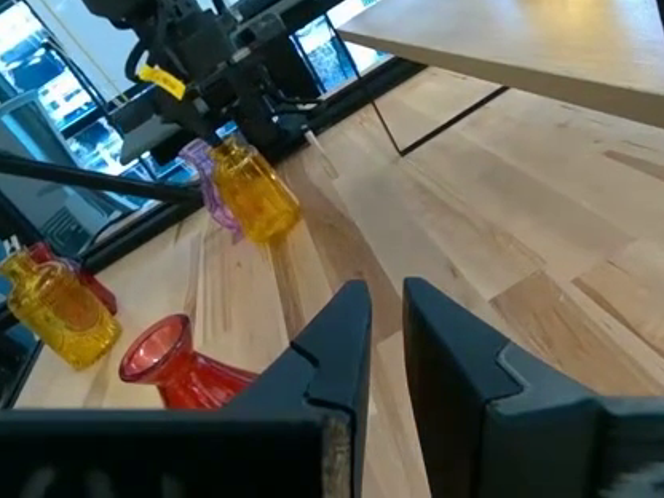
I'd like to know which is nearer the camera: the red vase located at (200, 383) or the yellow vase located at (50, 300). The red vase.
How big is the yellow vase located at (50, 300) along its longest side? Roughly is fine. 5 in.
